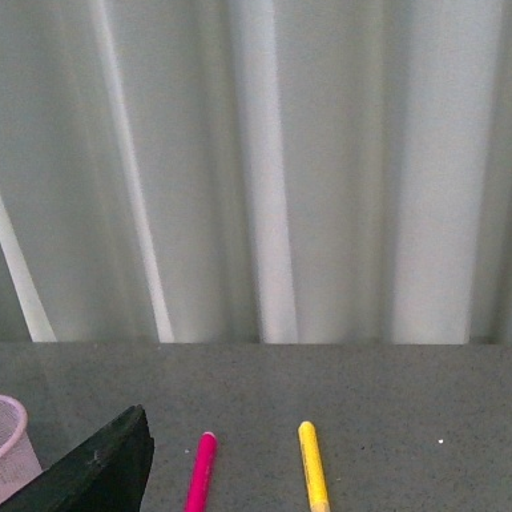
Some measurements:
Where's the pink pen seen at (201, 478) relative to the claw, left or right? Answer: left
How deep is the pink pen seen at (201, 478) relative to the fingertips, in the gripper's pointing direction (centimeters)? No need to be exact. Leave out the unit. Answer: 24
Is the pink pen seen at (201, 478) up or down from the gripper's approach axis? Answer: down
